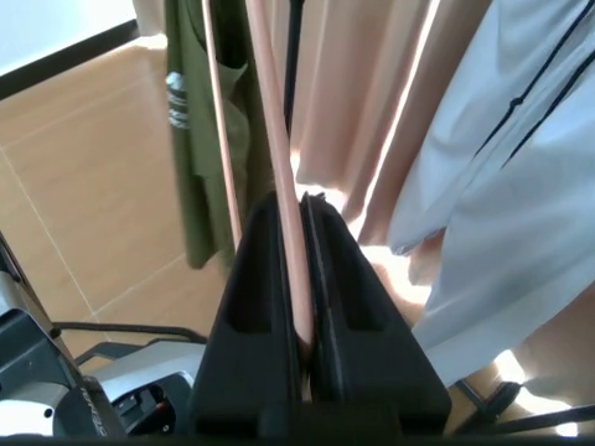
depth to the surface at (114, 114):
4.9 feet.
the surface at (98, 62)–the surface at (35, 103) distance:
1.0 feet.
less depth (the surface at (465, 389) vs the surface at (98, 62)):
The surface at (465, 389).
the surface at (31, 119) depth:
4.8 feet.
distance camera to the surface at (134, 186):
4.3 feet.
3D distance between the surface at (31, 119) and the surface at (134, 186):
1.8 feet.
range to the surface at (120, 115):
4.9 feet.
